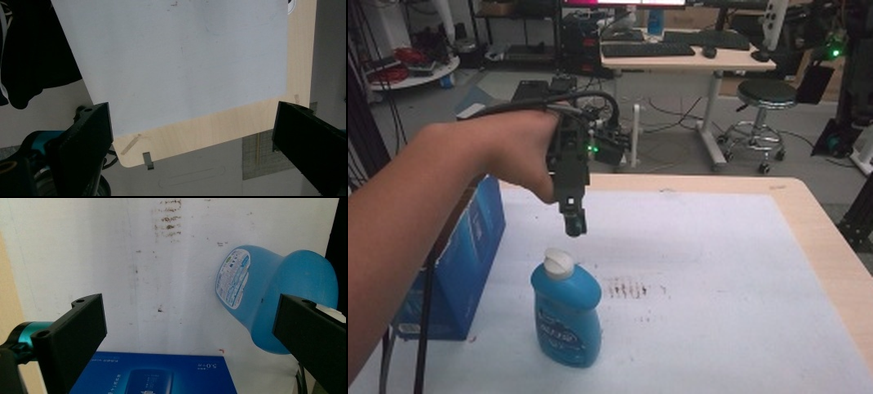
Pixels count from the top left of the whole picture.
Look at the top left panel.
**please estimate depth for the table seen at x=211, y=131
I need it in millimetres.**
Around 533 millimetres.

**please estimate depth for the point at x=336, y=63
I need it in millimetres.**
Around 1348 millimetres.

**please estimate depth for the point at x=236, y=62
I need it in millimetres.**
Around 447 millimetres.

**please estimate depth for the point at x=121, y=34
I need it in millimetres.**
Around 388 millimetres.

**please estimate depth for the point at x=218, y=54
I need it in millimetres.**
Around 434 millimetres.

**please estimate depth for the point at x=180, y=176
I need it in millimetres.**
Around 1508 millimetres.

